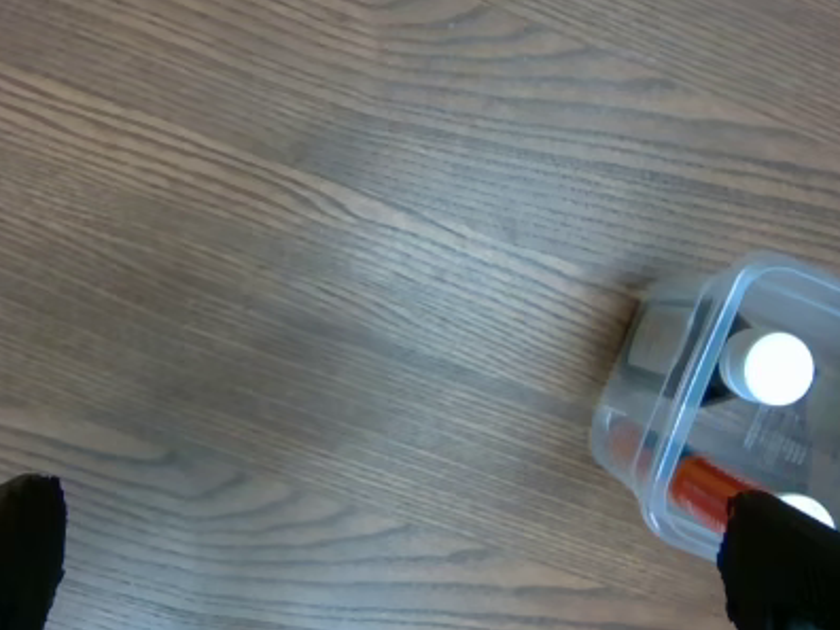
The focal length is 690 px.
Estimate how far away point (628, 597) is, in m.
0.388
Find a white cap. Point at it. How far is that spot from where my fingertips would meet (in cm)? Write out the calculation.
Where the fingertips would meet: at (384, 515), depth ≈ 9.5 cm
White cap: at (766, 357), depth ≈ 27.3 cm
Ahead = object depth - fingertip depth = 27.3 - 9.5 = 17.8 cm
Right of the fingertips ≈ 15.0 cm
Down from the fingertips ≈ 0.1 cm
Total distance = √(ahead² + right² + down²) = √(17.8² + 15.0² + 0.1²) = 23.3 cm
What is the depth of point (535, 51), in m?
0.379
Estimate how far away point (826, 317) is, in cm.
34.1
